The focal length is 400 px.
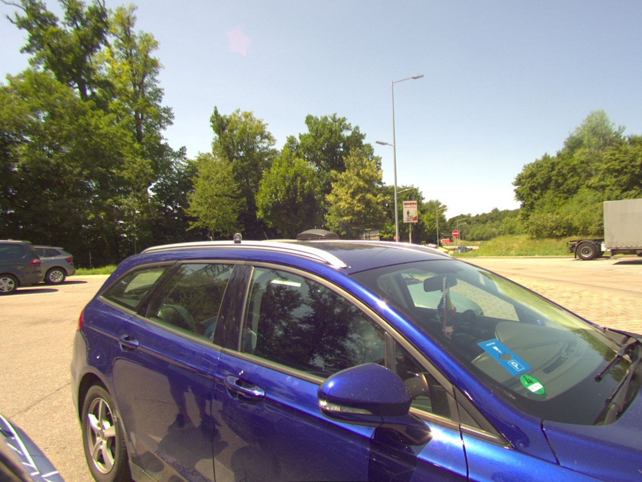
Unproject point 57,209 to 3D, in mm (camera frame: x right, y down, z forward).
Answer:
(-16181, -1878, 25203)

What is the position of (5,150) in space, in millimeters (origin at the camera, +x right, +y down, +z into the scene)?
(-20802, -5777, 27135)

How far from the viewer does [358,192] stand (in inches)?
995

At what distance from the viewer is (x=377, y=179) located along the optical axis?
78.7ft

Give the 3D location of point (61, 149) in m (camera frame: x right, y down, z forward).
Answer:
(-19.86, -6.84, 31.44)

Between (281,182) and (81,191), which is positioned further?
(281,182)

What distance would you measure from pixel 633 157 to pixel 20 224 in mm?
47164

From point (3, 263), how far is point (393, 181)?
21.0 metres

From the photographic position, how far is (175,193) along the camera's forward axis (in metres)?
37.4

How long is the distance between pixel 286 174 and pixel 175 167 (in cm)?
1222

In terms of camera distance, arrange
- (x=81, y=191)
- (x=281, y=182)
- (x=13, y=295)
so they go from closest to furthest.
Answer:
1. (x=13, y=295)
2. (x=81, y=191)
3. (x=281, y=182)

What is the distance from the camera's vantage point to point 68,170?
2580 centimetres

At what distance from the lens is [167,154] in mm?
43329

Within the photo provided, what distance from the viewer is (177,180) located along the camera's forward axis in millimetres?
39340

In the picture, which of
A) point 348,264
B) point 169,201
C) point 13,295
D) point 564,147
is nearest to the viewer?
point 348,264

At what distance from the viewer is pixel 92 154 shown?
1159 inches

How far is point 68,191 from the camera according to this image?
2782 centimetres

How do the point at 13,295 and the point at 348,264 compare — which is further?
the point at 13,295

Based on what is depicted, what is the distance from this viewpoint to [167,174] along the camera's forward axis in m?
39.3

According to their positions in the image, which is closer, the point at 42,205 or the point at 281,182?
the point at 42,205

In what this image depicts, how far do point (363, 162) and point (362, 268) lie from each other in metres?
23.2

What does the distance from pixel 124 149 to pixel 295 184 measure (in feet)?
45.8

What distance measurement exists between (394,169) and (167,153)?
90.2 feet
